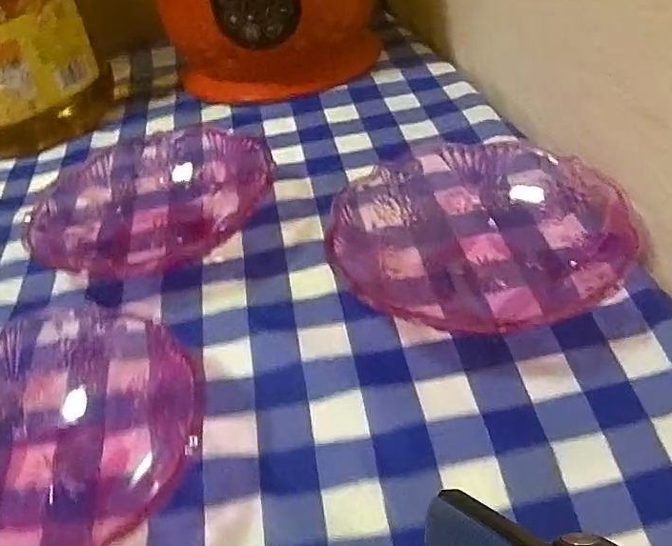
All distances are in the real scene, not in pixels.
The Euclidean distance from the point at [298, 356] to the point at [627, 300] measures 19.9 cm.
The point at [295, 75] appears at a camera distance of 65.8 cm.
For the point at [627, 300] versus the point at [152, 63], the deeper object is the point at [152, 63].
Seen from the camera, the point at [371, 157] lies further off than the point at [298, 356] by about 16.6 cm.
